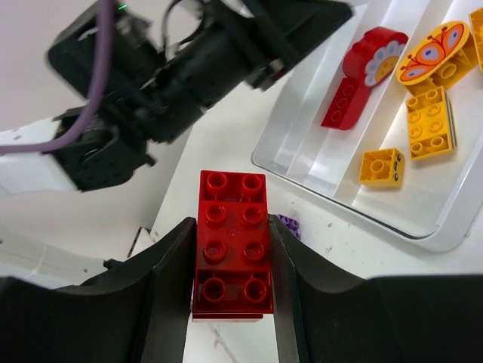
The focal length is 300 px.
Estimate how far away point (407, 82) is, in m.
0.27
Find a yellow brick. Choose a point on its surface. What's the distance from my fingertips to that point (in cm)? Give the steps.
Where the fingertips would meet: at (232, 222), depth ≈ 14.9 cm
Yellow brick: at (383, 165), depth ≈ 27.1 cm
Ahead = object depth - fingertip depth = 27.1 - 14.9 = 12.2 cm
Right of the fingertips ≈ 13.3 cm
Down from the fingertips ≈ -3.5 cm
Distance = sqrt(ahead^2 + right^2 + down^2) = sqrt(12.2^2 + 13.3^2 + (-3.5)^2) = 18.4 cm
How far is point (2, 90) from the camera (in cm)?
62.1
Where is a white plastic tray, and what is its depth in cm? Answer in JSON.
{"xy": [433, 209], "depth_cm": 24.6}
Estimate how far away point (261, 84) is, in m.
0.27
